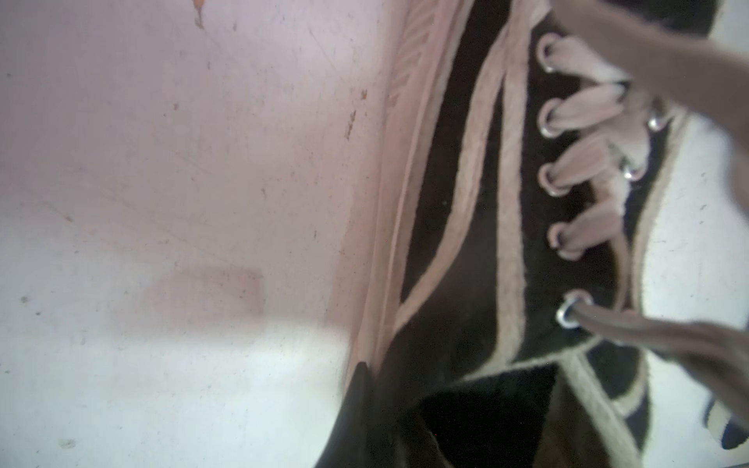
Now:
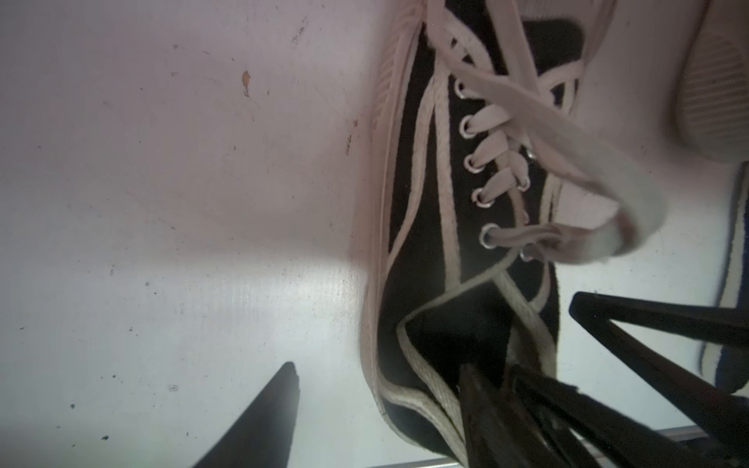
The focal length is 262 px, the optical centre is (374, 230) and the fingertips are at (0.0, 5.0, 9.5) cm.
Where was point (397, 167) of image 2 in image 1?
[428, 168]
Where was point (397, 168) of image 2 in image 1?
[429, 170]
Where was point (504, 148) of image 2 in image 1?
[606, 165]
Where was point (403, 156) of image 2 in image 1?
[441, 152]
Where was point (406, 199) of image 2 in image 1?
[441, 224]
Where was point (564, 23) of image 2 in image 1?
out of view
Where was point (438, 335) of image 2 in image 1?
[464, 418]
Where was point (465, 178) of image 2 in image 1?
[539, 201]
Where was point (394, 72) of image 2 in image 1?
[438, 16]
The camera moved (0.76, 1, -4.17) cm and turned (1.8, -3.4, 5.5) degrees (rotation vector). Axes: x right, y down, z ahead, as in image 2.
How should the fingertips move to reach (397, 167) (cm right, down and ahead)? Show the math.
Match in image 1: (428, 168)
Lens distortion: small
Without the rotation = (428, 168) rotated by (-1.8, 3.4, -5.5) degrees = (438, 170)
Disparity in x = 438 - 397 = 41 px
Pixels from centre = 438 - 374 = 64 px
Depth = (focal length * move right - pixels from centre * move ahead) / disparity = (262 * 0.76 - 64 * (-4.17)) / 41 = (199.12 - (-266.88)) / 41 = 466 / 41 = 11.4 cm
Right of the camera = (x - centre x) * depth / focal length = (397 - 374) * 11.4 / 262 = 1.0 cm
Down from the camera = (y - centre y) * depth / focal length = (167 - 230) * 11.4 / 262 = -2.7 cm
Offset = (right, down, depth) - fingertips = (1.0, -2.7, 11.4) - (0.0, 5.0, 9.5) = (1.0, -7.7, 1.9) cm
Between the fingers? no
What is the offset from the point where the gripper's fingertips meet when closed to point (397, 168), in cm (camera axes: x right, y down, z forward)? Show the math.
Match in image 1: (429, 170)
Lens distortion: small
Without the rotation = (429, 170) rotated by (-1.8, 3.4, -5.5) degrees = (439, 172)
Disparity in x = 439 - 397 = 42 px
Pixels from centre = 439 - 374 = 65 px
Depth = (focal length * move right - pixels from centre * move ahead) / disparity = (262 * 0.76 - 65 * (-4.17)) / 42 = (199.12 - (-271.05)) / 42 = 470.17 / 42 = 11.2 cm
Right of the camera: about 1.0 cm
Down from the camera: about -2.5 cm
Offset = (right, down, depth) - fingertips = (1.0, -2.5, 11.2) - (0.0, 5.0, 9.5) = (1.0, -7.5, 1.7) cm
Between the fingers? no
